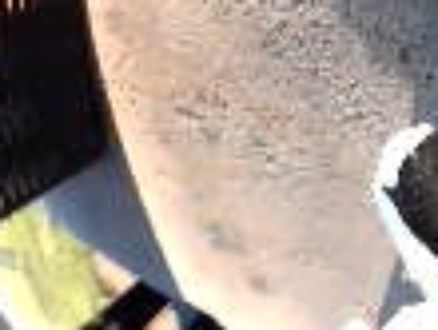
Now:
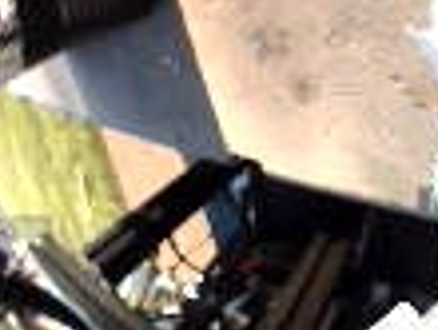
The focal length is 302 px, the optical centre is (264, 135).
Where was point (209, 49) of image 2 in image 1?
[159, 218]
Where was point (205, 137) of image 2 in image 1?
[158, 280]
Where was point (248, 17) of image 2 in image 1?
[202, 208]
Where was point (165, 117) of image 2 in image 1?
[117, 248]
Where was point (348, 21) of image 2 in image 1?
[311, 249]
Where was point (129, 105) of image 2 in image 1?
[82, 222]
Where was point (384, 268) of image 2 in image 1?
out of view
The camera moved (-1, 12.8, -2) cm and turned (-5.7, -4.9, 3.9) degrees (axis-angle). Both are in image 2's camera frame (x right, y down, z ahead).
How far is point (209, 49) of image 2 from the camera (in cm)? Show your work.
Same point in image 1: (159, 218)
Lens distortion: too large to triangulate
Depth ≈ 27.0 cm
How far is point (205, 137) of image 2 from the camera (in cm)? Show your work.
Same point in image 1: (158, 280)
Lens distortion: too large to triangulate
Depth ≈ 33.4 cm
